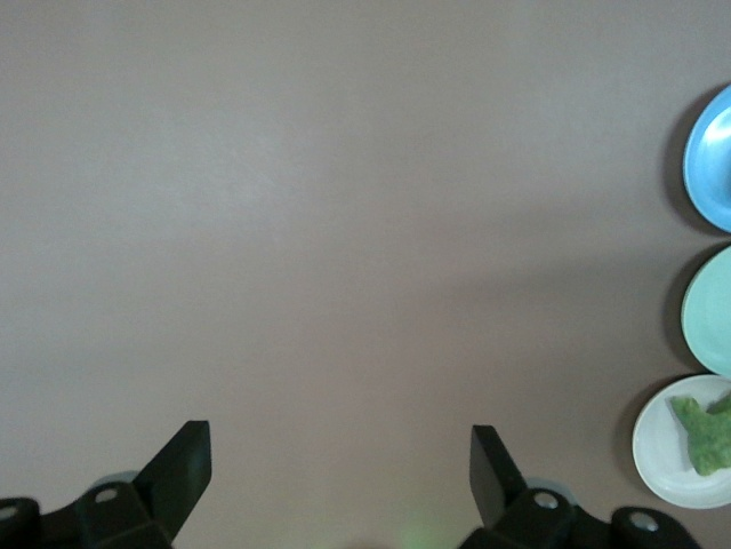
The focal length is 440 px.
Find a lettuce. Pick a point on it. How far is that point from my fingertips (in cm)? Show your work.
Where the fingertips would meet: at (341, 447), depth ~ 16.4 cm
Lettuce: at (706, 438), depth ~ 60.5 cm
Forward = object depth - fingertip depth = 60.5 - 16.4 = 44.1 cm
Right of the fingertips ~ 47.5 cm
Down from the fingertips ~ 15.7 cm
Straight-line distance = sqrt(forward**2 + right**2 + down**2) = sqrt(44.1**2 + 47.5**2 + 15.7**2) = 66.7 cm
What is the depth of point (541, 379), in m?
0.630
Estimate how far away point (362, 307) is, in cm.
61.3
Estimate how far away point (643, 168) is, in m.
0.573
